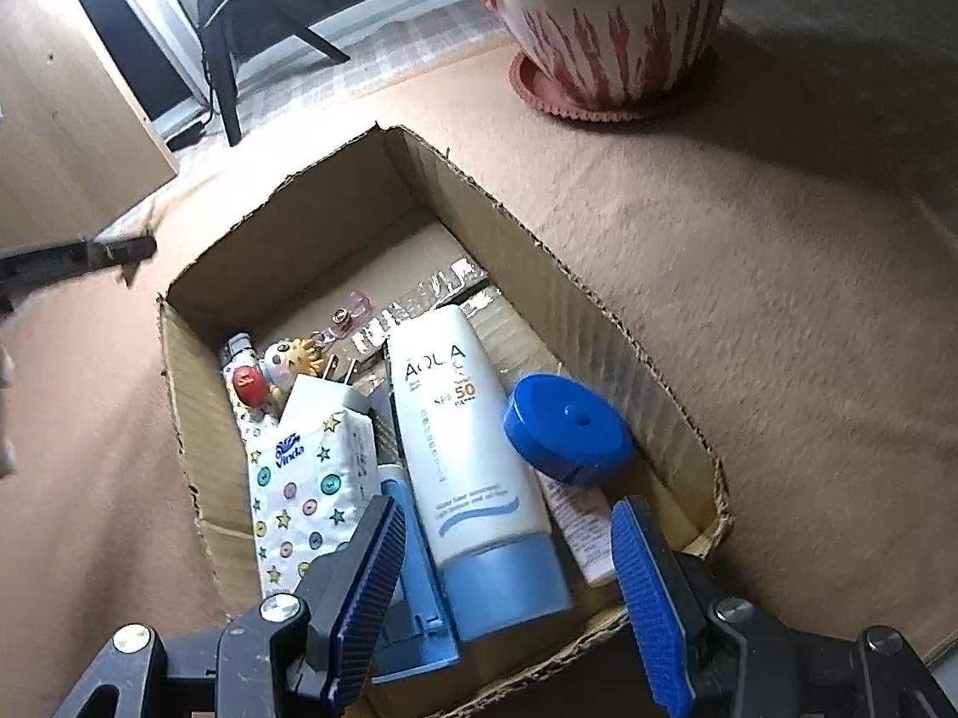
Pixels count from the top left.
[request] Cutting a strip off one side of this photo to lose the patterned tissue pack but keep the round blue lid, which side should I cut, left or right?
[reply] left
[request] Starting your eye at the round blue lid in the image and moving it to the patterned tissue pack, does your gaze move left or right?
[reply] left
